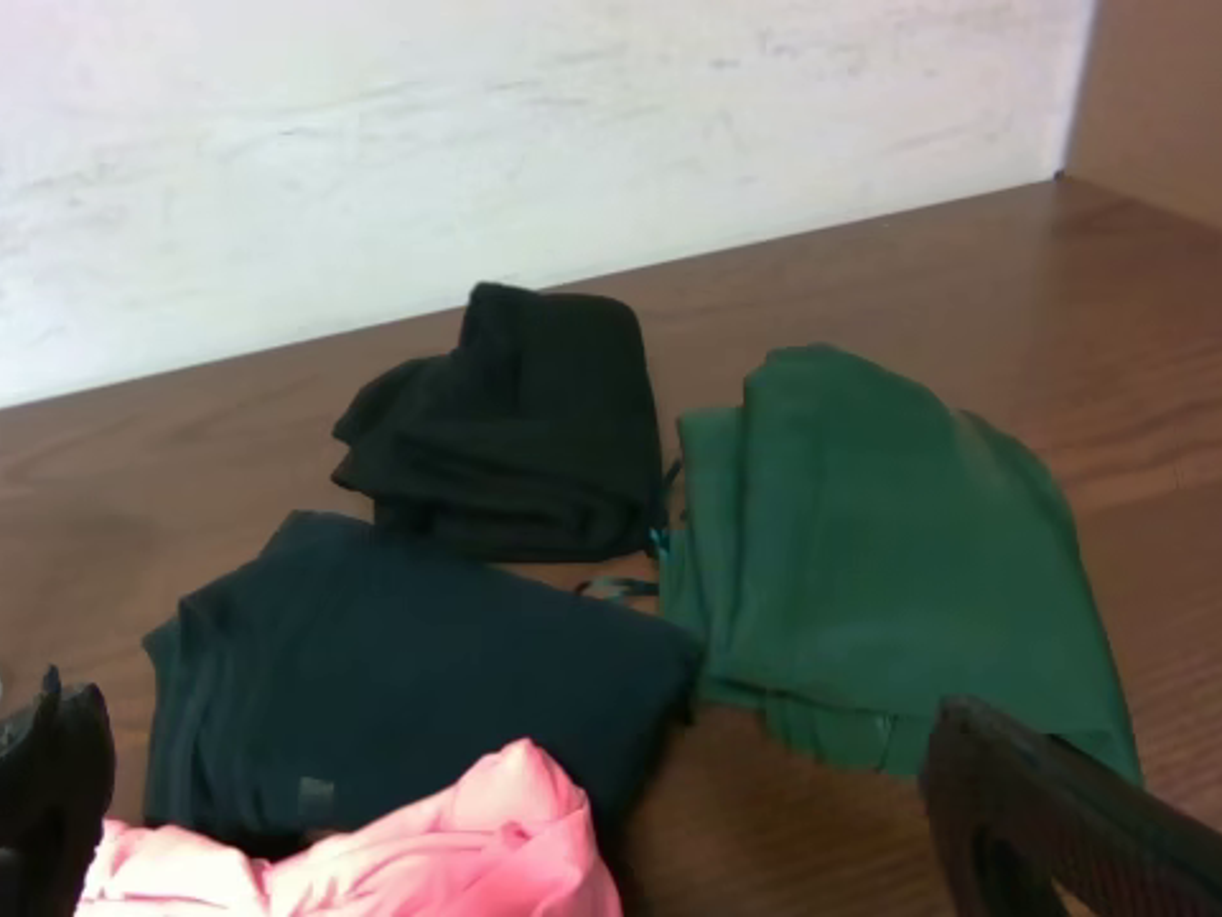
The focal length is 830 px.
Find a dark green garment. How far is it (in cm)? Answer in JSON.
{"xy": [874, 582], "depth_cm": 26.2}
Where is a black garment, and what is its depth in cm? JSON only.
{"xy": [502, 431], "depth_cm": 35.6}
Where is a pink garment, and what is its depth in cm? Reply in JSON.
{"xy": [479, 852], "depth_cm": 20.6}
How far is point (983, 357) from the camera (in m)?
0.450
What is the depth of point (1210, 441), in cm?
36.4
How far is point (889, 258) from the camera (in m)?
0.569
